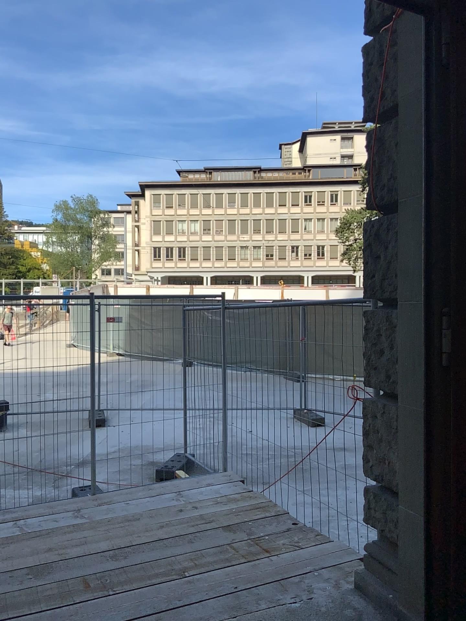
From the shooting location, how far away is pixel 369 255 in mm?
2879

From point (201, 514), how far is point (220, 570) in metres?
0.84

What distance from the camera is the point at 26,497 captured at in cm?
440

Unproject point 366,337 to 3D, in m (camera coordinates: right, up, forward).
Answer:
(0.76, -0.19, 2.92)

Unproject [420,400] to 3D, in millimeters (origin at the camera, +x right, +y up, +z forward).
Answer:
(772, -397, 2123)

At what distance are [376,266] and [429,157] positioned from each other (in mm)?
815

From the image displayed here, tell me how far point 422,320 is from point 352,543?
9.81 feet

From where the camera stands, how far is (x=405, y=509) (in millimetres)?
2410

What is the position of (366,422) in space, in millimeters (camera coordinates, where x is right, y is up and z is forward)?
(770, -679, 2961)

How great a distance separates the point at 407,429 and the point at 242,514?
7.05 feet

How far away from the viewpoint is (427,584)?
215 centimetres

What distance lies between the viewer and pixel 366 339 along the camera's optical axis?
2.92m

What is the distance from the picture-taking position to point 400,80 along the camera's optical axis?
8.31 ft

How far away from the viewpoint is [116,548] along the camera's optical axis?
11.3 ft

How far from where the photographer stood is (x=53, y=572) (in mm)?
3143

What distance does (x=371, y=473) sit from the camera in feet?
9.50

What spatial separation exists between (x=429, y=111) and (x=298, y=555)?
8.90 ft
